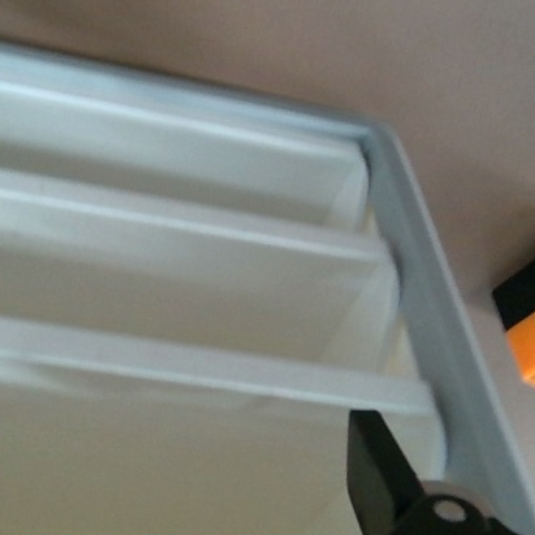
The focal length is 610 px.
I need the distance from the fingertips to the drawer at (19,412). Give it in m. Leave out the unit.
0.061
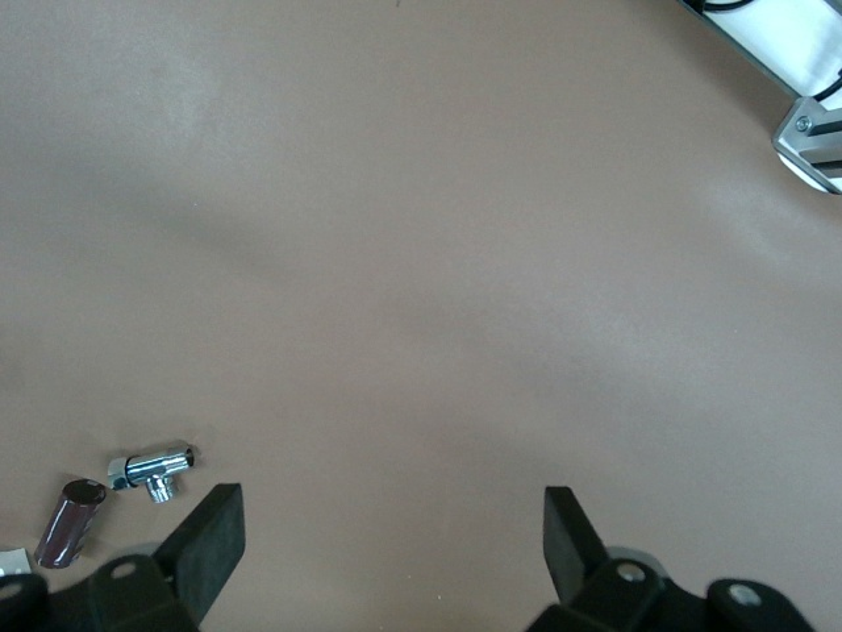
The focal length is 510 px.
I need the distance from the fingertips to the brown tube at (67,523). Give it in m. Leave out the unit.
0.348
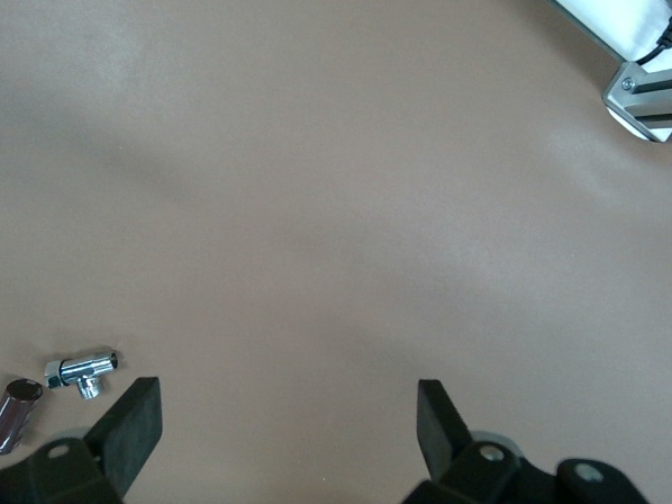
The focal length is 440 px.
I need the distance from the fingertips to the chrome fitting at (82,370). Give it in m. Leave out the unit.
0.305
